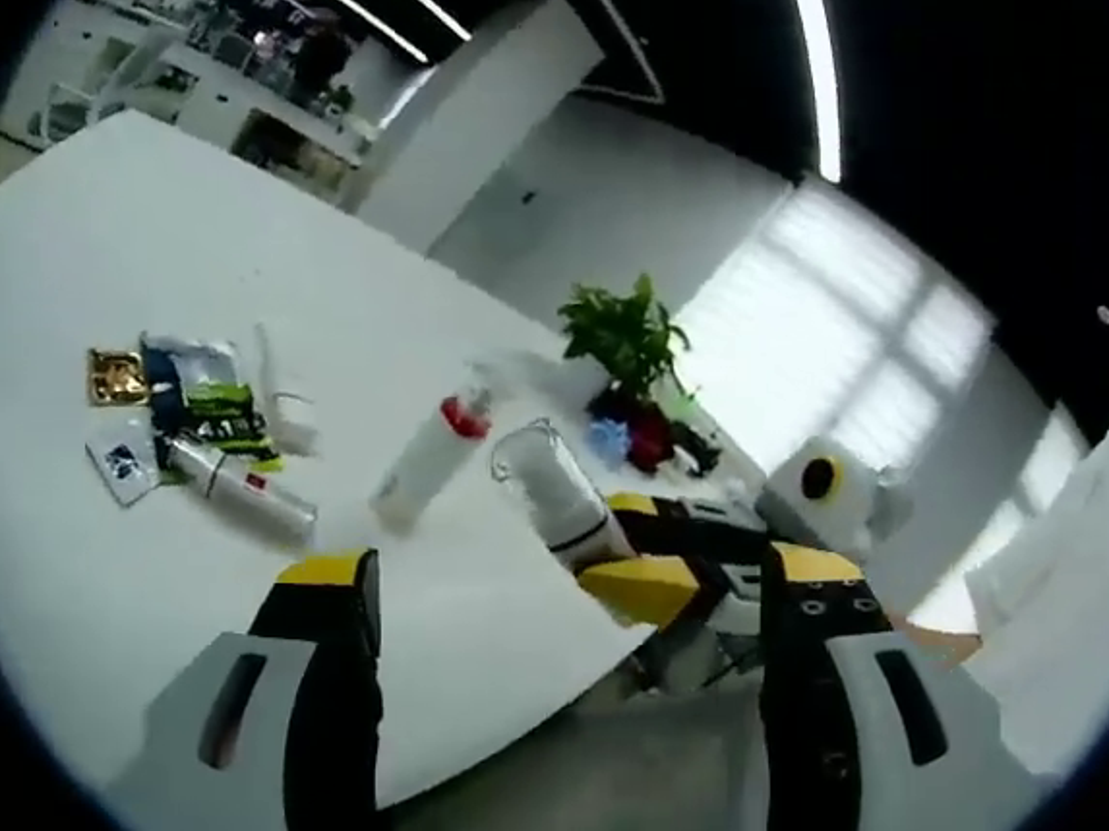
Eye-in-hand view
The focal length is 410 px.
How wide should I open the fingers to get around the white bottle at [448, 438] (m)? Return JSON.
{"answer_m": 0.046}

how far away is the white bottle at [448, 438] from the camera in this shot
Report lengths in m. Return JSON.
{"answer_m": 0.304}

